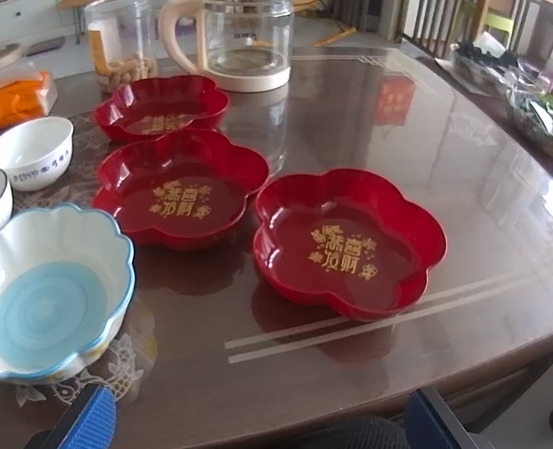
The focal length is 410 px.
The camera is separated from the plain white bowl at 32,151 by 45.4cm.
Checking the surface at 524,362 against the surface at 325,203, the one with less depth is the surface at 524,362.
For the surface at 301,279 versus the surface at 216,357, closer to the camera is the surface at 216,357.
